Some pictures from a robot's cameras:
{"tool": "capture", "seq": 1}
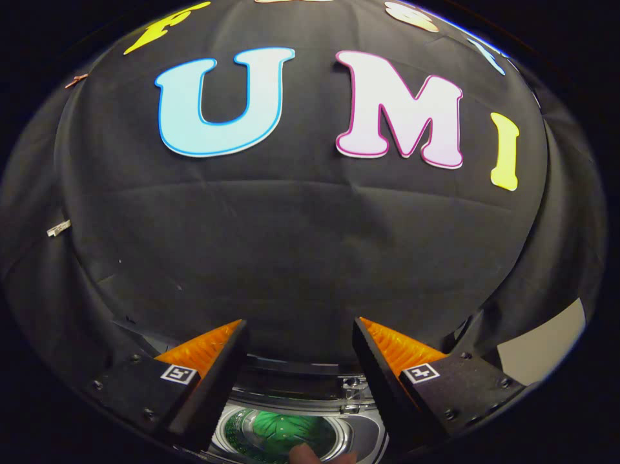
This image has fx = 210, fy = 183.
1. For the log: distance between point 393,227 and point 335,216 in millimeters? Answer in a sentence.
I get 152 millimetres.
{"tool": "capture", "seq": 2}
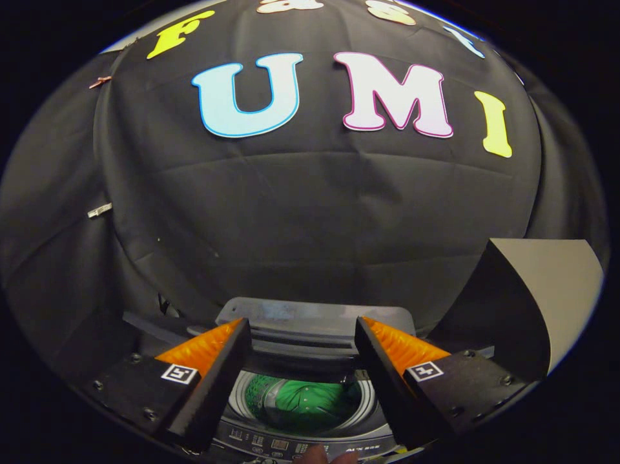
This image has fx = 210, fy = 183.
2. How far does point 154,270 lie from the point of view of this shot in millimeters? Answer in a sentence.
It's 712 millimetres away.
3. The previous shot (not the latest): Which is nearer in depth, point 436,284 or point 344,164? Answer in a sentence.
The nearer one is point 344,164.
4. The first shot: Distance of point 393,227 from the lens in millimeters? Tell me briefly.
Estimated at 499 millimetres.
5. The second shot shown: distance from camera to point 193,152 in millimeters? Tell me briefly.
521 millimetres from the camera.
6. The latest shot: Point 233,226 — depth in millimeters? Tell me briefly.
Somewhere near 633 millimetres.
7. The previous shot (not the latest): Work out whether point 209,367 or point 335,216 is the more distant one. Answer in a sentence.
That's point 335,216.
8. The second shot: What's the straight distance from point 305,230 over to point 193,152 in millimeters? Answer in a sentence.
My estimate is 443 millimetres.
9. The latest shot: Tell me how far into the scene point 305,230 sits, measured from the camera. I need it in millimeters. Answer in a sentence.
I'd say 639 millimetres.
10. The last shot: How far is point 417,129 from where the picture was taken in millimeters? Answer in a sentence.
The camera is 485 millimetres from point 417,129.
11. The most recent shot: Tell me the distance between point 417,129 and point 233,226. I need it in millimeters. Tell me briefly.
Around 651 millimetres.
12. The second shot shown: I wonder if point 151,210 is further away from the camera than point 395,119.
Yep.
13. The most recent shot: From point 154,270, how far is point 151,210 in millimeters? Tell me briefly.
Straight line: 310 millimetres.
